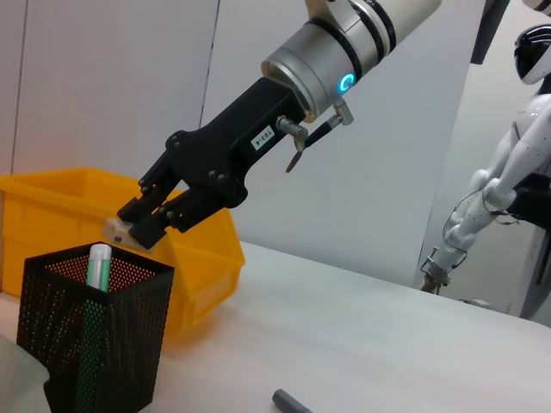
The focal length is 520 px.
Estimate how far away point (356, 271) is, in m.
0.864
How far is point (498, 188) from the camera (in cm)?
182.2
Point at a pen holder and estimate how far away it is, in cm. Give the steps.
Location: (96, 339)
Edges: (19, 322), (162, 337)
Size in the image = sqrt((162 - 19)^2 + (337 - 322)^2) = 144 px
Actual size ≈ 9.5 cm
Distance = focal length * actual size / size in the image = 520 * 9.5 / 144 = 34.3 cm
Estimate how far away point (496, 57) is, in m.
2.369
